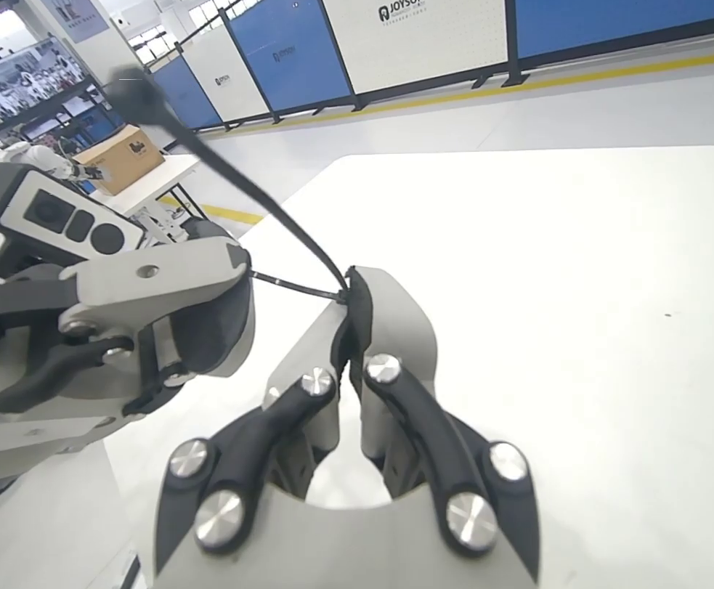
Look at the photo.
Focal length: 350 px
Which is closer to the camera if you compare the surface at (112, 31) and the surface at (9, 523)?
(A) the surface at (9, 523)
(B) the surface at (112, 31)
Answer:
A
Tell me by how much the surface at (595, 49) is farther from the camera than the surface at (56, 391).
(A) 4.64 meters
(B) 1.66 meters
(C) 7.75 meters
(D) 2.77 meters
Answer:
B
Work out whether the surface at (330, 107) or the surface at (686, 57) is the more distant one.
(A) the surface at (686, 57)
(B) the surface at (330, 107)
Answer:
B
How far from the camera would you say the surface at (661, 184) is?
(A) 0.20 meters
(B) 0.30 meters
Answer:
B
